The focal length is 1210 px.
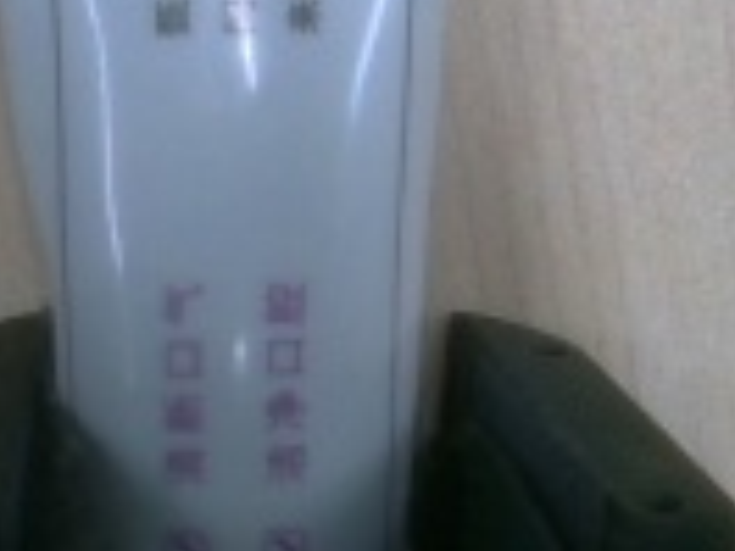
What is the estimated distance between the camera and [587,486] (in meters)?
0.07

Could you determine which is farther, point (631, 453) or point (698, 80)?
point (698, 80)

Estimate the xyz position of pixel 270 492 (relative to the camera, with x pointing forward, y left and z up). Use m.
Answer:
(0.081, 0.007, -0.015)

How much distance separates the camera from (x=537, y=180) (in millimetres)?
113

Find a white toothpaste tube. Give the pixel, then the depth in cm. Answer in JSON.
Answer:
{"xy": [236, 80], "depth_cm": 7.4}

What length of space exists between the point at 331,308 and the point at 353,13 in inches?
0.73

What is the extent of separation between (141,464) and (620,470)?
0.03 metres

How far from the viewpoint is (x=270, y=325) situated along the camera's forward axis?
7.8 centimetres

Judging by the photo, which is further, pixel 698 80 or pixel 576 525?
pixel 698 80

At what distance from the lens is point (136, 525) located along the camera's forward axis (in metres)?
0.08

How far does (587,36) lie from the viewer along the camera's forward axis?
11.0 cm

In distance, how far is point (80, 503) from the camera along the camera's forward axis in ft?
0.27

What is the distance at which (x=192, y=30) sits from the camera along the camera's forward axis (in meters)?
0.07

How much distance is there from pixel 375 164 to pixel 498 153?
0.04 metres

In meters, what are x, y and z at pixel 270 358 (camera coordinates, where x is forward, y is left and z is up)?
(0.079, 0.007, -0.005)

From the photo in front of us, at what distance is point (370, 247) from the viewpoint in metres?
0.08
